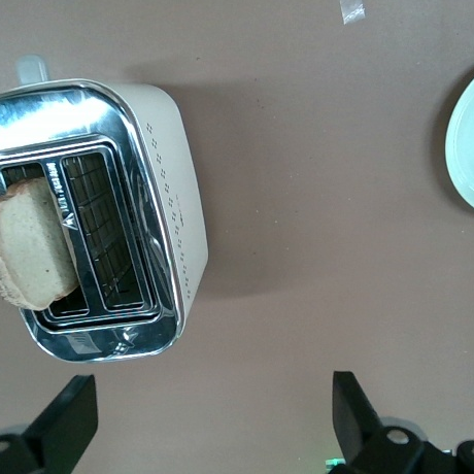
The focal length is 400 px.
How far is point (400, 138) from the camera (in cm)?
47.2
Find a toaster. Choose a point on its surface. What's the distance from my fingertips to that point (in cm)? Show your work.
Where the fingertips would meet: pixel (217, 382), depth ~ 16.4 cm
Toaster: pixel (146, 196), depth ~ 32.1 cm
Ahead = object depth - fingertip depth = 32.1 - 16.4 = 15.7 cm
Right of the fingertips ~ -6.7 cm
Down from the fingertips ~ -9.0 cm
Distance = sqrt(ahead**2 + right**2 + down**2) = sqrt(15.7**2 + (-6.7)**2 + (-9.0)**2) = 19.3 cm
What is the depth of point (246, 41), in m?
0.45
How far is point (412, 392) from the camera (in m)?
0.59
